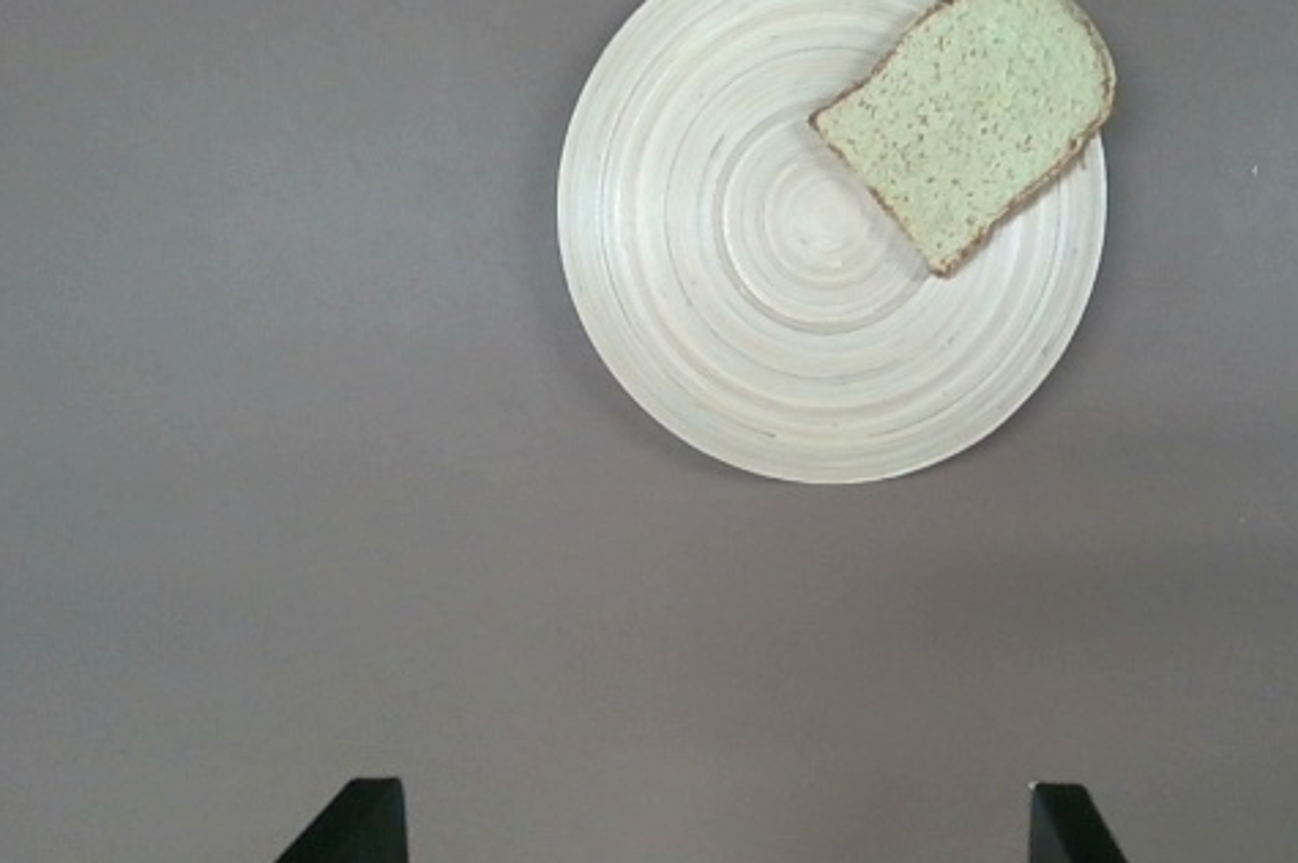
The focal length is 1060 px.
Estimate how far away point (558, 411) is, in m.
0.642
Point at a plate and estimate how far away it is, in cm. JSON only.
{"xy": [752, 271], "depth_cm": 61.8}
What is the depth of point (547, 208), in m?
0.627
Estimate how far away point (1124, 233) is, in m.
0.625
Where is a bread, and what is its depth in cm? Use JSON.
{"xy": [974, 113], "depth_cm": 56.8}
